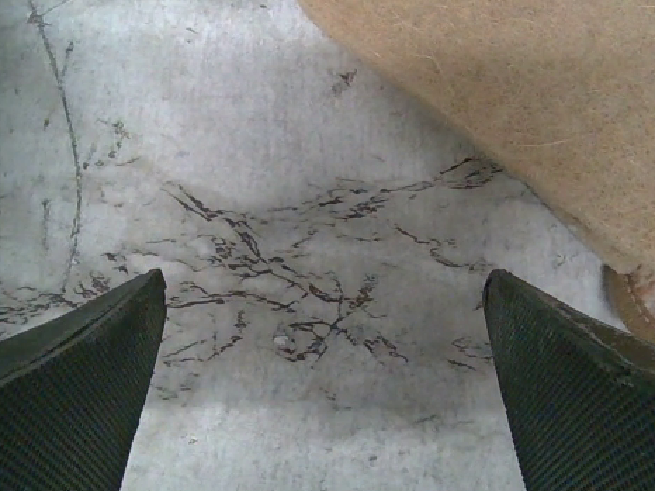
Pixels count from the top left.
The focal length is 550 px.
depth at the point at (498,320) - 14 cm
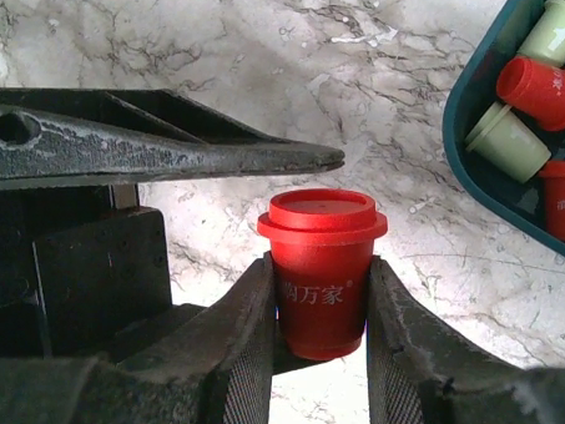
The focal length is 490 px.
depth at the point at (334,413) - 32 cm
